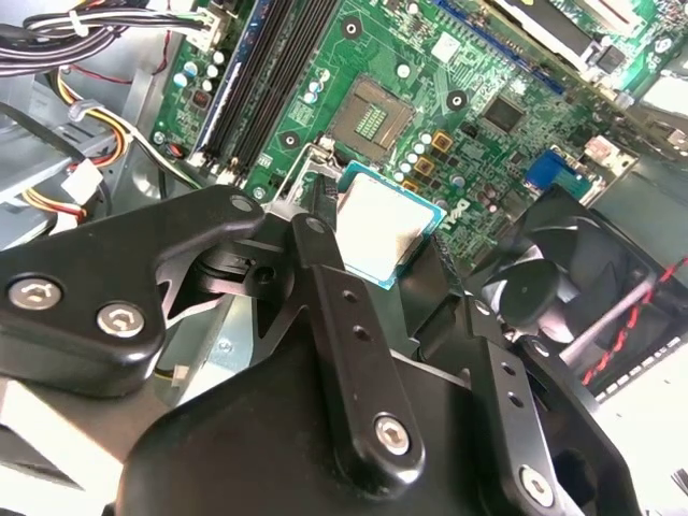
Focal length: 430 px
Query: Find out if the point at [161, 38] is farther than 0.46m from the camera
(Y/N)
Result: N
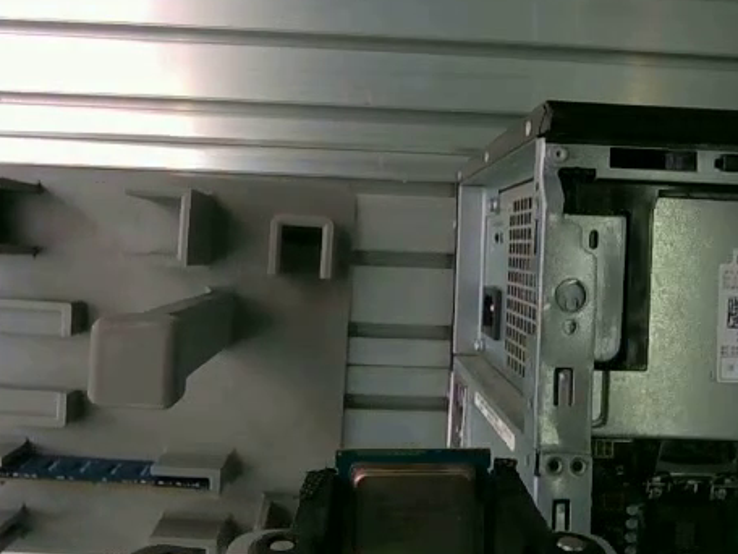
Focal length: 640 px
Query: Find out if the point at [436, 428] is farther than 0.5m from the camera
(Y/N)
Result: N
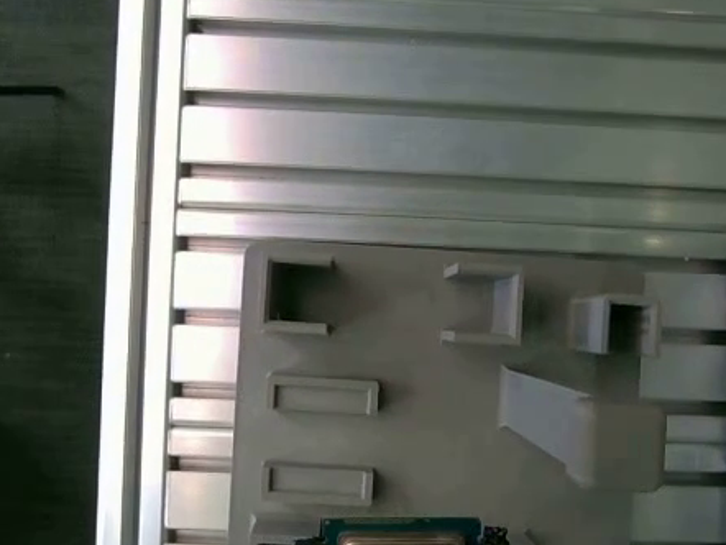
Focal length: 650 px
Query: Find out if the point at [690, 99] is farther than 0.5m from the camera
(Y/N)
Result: N
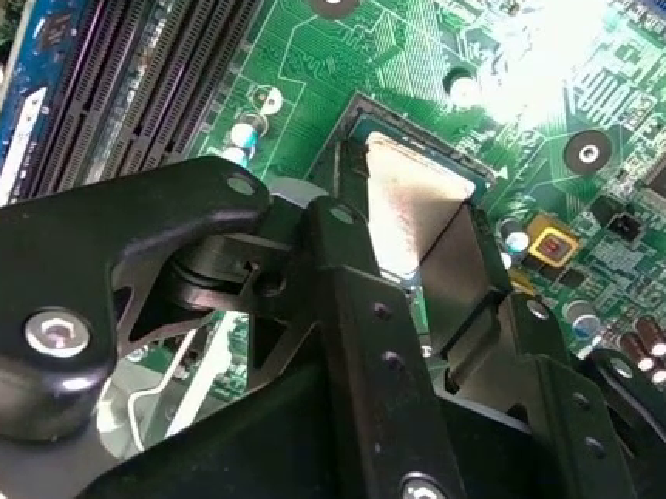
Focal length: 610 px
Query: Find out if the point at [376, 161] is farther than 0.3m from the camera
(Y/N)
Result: N
